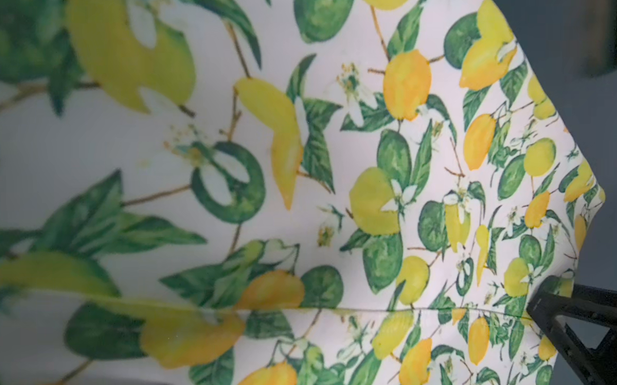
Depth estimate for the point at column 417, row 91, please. 5.3 in or so.
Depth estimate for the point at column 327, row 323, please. 4.9 in or so.
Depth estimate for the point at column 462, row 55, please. 5.8 in or so.
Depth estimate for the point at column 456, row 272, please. 6.6 in or so.
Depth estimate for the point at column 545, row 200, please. 8.5 in or so.
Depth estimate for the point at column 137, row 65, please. 3.4 in or so.
